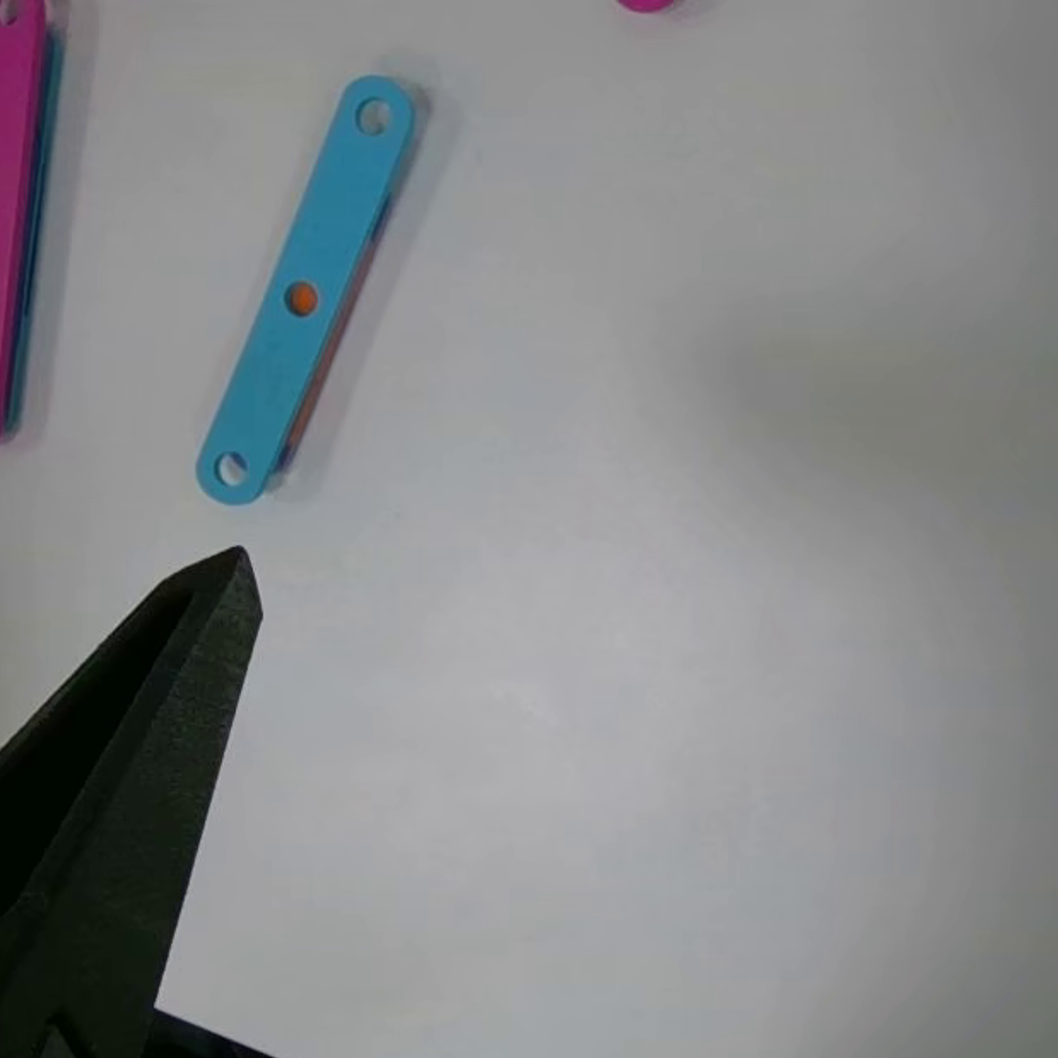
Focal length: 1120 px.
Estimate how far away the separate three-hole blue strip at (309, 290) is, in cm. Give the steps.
Real span ≈ 11.8 cm
Edge pixels: (226, 501), (392, 83)
Span in pixels = √((392 - 226)² + (501 - 83)²) = 450 px
Depth = focal length · real span / span in pixels = 1120 · 11.8 / 450 = 29.4 cm
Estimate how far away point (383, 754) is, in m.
0.327
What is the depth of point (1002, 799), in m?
0.301
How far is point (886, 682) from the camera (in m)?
0.301
